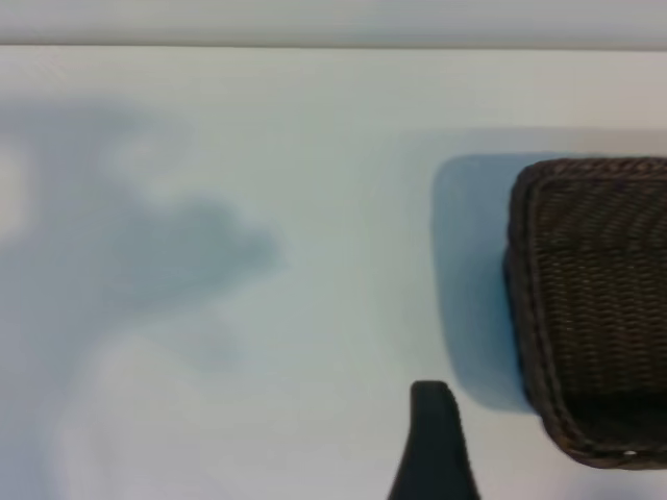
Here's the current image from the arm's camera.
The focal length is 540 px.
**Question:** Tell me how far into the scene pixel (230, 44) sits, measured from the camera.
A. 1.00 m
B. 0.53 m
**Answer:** B. 0.53 m

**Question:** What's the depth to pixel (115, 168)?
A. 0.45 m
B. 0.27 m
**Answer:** A. 0.45 m

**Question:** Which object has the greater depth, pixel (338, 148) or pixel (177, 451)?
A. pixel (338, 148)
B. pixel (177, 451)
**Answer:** A. pixel (338, 148)

